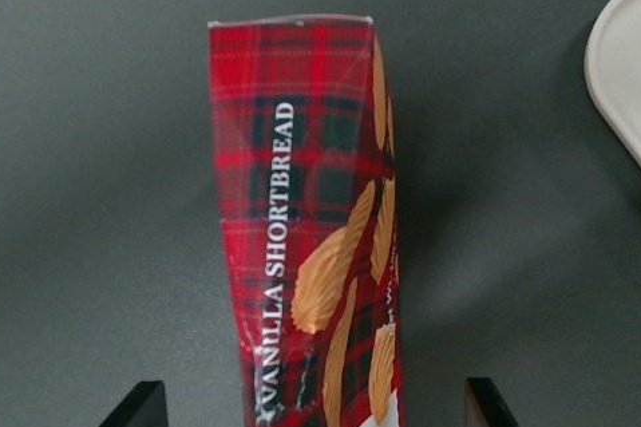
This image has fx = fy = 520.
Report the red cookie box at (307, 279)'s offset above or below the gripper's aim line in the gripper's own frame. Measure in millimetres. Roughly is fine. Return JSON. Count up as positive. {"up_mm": 46}
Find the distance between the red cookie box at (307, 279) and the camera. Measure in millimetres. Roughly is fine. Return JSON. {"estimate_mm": 117}
